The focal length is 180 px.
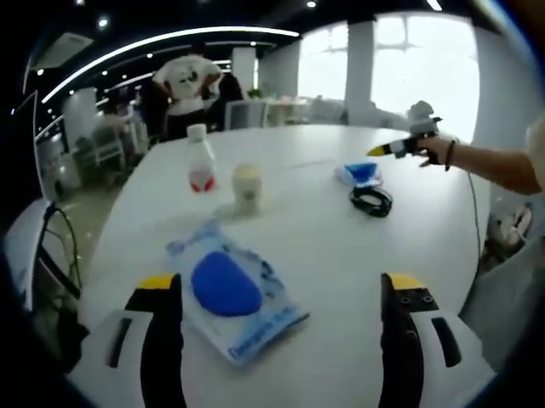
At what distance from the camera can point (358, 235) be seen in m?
0.301

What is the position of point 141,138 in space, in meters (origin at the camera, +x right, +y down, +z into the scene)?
(-2.913, -1.290, 2.843)

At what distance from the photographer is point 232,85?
1510 millimetres

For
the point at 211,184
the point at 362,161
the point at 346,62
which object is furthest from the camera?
the point at 346,62

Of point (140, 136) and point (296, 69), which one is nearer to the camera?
point (140, 136)

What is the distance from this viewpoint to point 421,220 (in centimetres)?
33.2

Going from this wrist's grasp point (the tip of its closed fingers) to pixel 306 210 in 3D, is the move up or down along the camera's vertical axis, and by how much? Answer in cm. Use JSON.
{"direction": "up", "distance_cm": 2.8}

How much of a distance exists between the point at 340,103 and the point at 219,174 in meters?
2.398

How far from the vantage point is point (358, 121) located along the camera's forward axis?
4.469ft

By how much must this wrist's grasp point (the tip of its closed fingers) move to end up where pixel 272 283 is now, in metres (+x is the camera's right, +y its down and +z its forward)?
(-0.007, 0.056, 0.086)

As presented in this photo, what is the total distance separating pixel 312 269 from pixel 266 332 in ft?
0.402

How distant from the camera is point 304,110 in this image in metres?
2.793

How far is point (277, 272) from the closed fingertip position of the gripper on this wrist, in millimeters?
126

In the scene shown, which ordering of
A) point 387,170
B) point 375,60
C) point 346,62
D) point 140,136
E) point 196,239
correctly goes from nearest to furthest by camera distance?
1. point 196,239
2. point 387,170
3. point 375,60
4. point 346,62
5. point 140,136

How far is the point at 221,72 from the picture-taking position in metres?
1.346

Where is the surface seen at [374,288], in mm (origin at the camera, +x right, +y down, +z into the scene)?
(134, 127, 209)

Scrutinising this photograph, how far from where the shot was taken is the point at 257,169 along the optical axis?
0.338 metres

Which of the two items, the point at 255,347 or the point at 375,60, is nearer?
the point at 255,347

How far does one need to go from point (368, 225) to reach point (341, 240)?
0.077m

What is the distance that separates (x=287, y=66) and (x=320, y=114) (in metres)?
2.928

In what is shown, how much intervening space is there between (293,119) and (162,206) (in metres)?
2.750

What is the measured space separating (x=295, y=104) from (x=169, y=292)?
3350mm

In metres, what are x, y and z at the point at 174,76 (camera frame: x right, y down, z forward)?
(-0.970, -1.133, 1.163)

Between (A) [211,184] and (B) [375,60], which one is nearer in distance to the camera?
(A) [211,184]

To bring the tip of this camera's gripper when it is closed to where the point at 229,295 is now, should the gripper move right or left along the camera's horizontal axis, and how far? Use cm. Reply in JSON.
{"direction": "left", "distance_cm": 5.8}

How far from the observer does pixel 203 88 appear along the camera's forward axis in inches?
55.83

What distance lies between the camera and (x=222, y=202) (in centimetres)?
37.7
